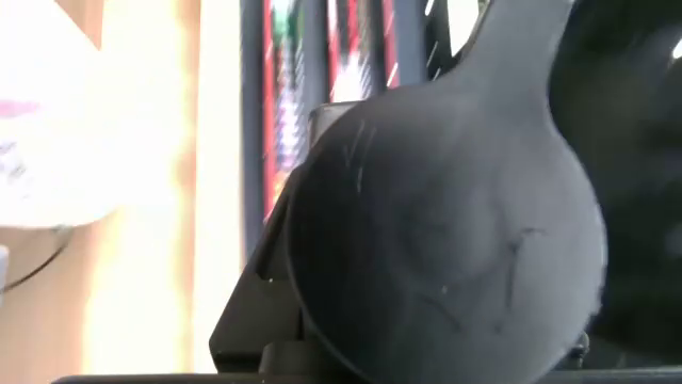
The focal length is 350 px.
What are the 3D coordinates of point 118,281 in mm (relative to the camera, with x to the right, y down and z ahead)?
(-306, 125, 473)

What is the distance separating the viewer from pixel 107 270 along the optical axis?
47.2cm

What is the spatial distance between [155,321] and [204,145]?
250 mm

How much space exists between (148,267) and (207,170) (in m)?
0.155

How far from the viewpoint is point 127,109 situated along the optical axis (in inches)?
18.47

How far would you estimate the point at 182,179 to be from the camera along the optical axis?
0.492 m

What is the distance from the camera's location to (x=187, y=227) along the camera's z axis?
483mm

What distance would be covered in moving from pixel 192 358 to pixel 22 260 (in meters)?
0.268

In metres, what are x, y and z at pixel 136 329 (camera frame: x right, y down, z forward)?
(-0.275, 0.187, 0.463)

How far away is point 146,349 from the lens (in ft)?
1.508

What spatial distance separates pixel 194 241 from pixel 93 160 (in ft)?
0.550

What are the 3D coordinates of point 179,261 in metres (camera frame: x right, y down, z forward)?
(-0.222, 0.099, 0.476)

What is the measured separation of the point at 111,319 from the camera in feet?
1.520

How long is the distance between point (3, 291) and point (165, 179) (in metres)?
0.256

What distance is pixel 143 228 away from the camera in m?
0.478

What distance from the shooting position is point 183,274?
18.62 inches

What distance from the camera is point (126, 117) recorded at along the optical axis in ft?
1.548

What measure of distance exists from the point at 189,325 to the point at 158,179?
20.6 cm
